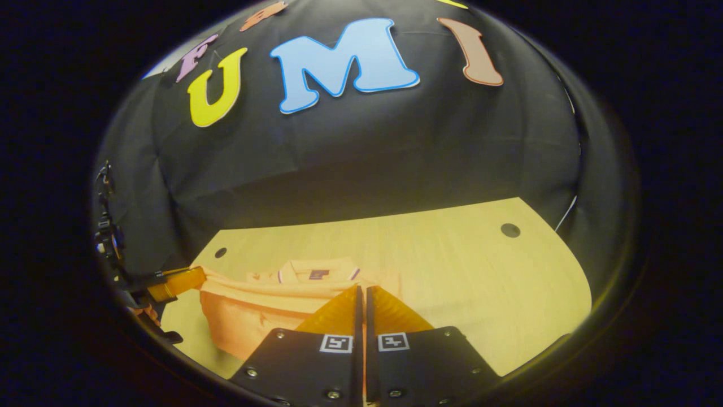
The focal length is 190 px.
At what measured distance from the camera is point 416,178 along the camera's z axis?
0.440 m

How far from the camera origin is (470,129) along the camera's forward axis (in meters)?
0.357

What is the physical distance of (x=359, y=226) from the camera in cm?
45.8

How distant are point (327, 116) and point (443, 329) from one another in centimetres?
45.1

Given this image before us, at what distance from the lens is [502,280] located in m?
0.229

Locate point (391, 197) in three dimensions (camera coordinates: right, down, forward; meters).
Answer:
(0.078, -0.032, 0.471)

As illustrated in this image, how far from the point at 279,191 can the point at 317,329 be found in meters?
0.465

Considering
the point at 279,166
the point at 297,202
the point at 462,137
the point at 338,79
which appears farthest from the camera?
the point at 297,202

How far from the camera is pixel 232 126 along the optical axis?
371 millimetres

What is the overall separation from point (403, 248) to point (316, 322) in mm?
306

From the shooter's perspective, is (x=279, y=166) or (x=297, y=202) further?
(x=297, y=202)

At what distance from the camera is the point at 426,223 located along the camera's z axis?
16.65 inches

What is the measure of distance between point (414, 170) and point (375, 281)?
306 millimetres

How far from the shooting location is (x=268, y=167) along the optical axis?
434 millimetres

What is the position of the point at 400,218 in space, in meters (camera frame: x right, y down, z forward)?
(0.099, 0.030, 0.457)

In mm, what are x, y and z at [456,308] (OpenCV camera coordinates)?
(150, 181, 217)

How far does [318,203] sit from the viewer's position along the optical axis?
48.5 centimetres

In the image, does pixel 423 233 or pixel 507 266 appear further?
pixel 423 233

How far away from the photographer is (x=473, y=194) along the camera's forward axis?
45.2 cm

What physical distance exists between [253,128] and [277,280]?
43.7cm

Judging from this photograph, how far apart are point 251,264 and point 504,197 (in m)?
0.761

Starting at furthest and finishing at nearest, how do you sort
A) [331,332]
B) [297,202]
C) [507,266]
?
[297,202] > [507,266] > [331,332]

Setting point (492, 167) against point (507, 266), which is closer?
point (507, 266)
